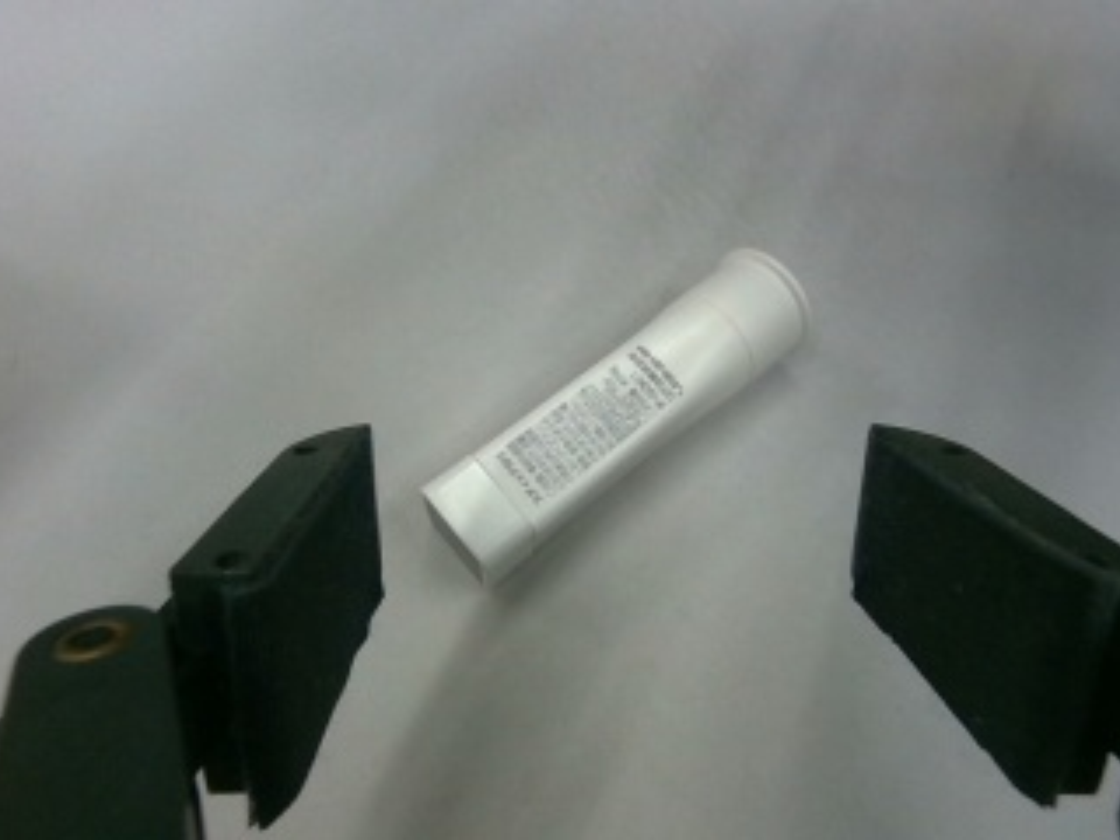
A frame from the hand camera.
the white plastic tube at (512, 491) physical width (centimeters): 2.1
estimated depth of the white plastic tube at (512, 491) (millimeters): 146
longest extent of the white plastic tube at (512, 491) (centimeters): 9.2
